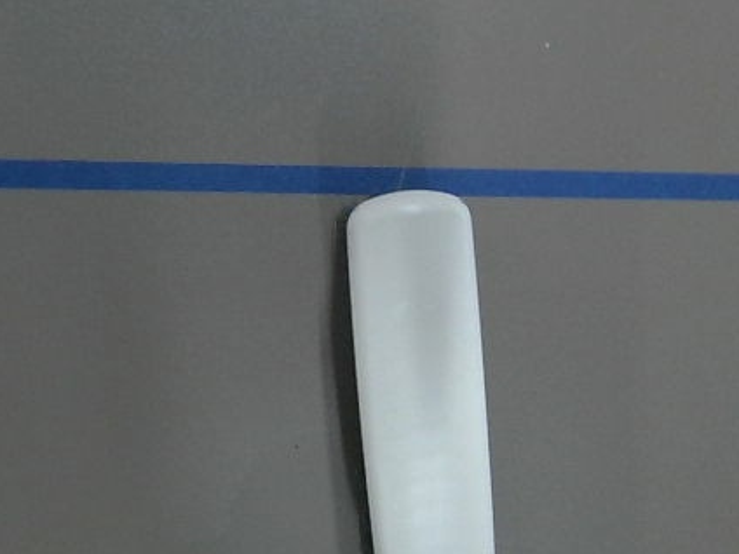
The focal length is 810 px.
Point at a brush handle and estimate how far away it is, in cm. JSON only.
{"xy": [410, 237], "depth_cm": 27.7}
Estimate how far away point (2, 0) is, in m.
0.277
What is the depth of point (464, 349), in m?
0.280
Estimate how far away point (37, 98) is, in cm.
28.1
